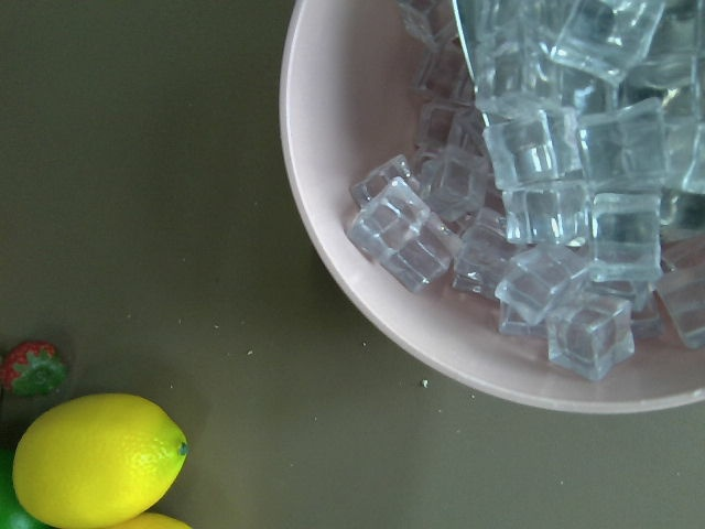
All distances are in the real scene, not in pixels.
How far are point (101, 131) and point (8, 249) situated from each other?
0.321 feet

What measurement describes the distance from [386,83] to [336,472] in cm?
20.7

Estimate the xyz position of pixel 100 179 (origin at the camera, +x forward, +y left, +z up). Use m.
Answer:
(0.300, 0.149, 0.049)

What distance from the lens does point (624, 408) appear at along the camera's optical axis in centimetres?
16.0

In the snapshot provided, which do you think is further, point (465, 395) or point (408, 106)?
point (465, 395)

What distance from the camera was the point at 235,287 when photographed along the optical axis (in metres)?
0.29

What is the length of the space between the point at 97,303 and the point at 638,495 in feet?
1.03

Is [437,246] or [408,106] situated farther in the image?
[408,106]

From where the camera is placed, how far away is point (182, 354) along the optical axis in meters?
0.30

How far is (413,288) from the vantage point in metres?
0.21

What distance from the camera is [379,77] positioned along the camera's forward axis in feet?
0.75

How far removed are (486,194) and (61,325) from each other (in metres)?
0.27

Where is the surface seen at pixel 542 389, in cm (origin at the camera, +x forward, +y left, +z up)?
(17.1, -6.3, -4.3)

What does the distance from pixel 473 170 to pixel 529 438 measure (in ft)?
0.48

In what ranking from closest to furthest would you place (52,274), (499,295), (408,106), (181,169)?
(499,295), (408,106), (181,169), (52,274)

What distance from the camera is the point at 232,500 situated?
0.30 m

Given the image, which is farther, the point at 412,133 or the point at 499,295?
the point at 412,133

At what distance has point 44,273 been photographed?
312 millimetres

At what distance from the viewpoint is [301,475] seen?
288 mm

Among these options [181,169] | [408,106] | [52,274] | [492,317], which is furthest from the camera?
[52,274]

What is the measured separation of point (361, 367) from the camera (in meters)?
0.28

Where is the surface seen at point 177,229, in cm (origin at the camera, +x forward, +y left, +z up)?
(29.3, 10.1, 1.9)

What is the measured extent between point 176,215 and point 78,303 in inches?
3.35
